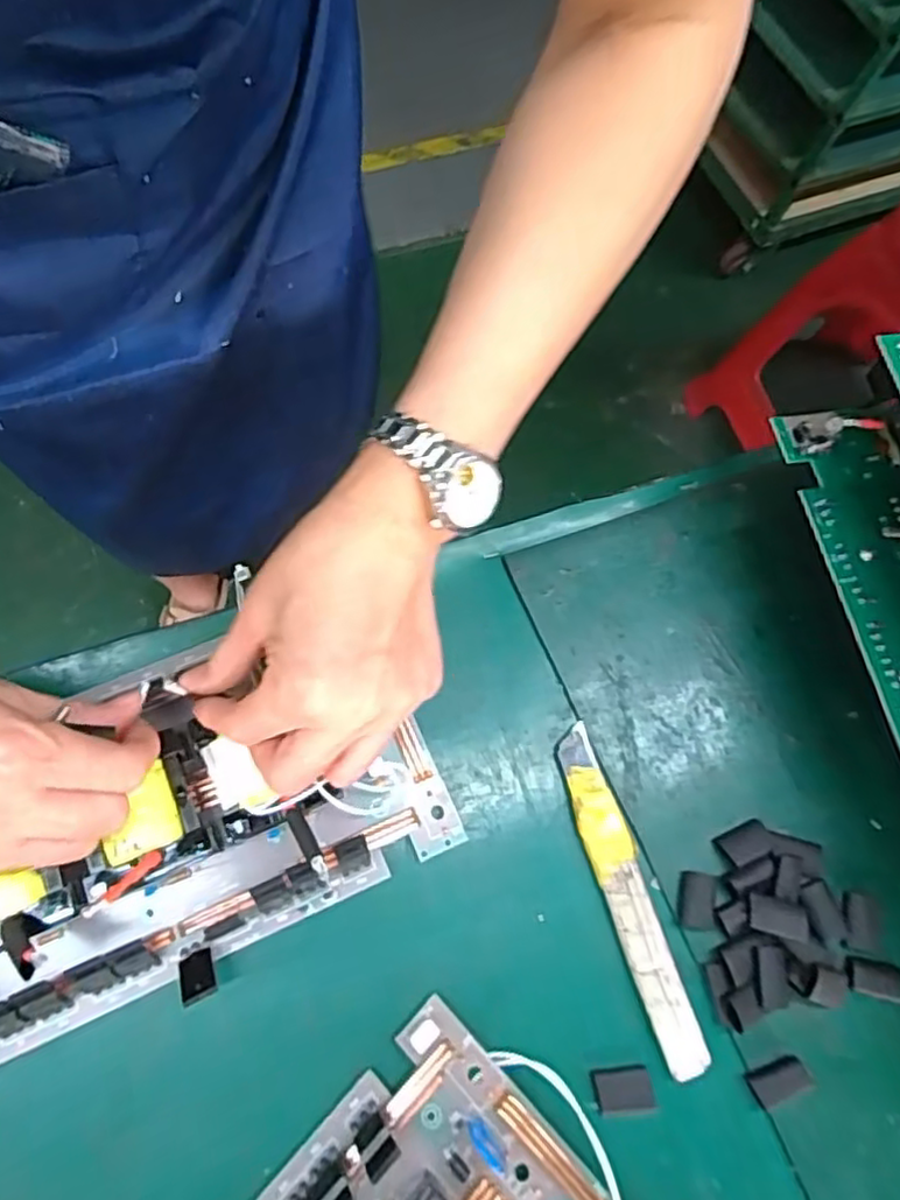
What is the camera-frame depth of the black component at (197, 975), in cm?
31.9
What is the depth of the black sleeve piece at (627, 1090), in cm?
32.7
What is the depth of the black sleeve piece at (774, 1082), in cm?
32.7
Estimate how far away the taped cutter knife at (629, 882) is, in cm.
35.6
